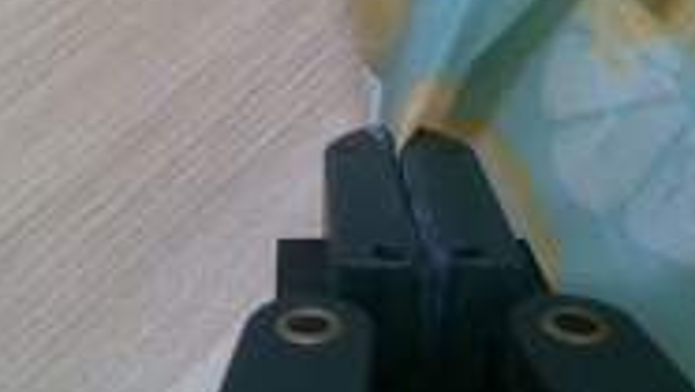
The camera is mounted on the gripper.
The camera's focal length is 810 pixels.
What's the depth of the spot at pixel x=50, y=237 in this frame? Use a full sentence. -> From where the picture was taken, the spot at pixel x=50, y=237 is about 15.3 cm away.
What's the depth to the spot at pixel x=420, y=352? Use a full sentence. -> From where the picture was taken, the spot at pixel x=420, y=352 is about 8.3 cm away.
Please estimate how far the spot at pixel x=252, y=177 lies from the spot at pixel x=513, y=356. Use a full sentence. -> A straight line from the spot at pixel x=252, y=177 to the spot at pixel x=513, y=356 would be 8.7 cm long.
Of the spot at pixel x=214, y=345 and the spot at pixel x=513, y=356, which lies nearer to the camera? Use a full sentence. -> Between the spot at pixel x=214, y=345 and the spot at pixel x=513, y=356, the one closer to the camera is the spot at pixel x=513, y=356.
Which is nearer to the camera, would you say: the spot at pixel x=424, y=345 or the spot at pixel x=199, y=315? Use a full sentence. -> In the depth comparison of the spot at pixel x=424, y=345 and the spot at pixel x=199, y=315, the closer one is the spot at pixel x=424, y=345.
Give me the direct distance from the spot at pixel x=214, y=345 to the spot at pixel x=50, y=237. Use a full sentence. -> The spot at pixel x=214, y=345 and the spot at pixel x=50, y=237 sit about 4.0 cm from each other.
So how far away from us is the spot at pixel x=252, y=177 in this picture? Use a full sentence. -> From the lens, the spot at pixel x=252, y=177 is about 15.1 cm away.
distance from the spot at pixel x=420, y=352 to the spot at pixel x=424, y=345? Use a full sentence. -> Between the spot at pixel x=420, y=352 and the spot at pixel x=424, y=345, the distance is 0.1 cm.
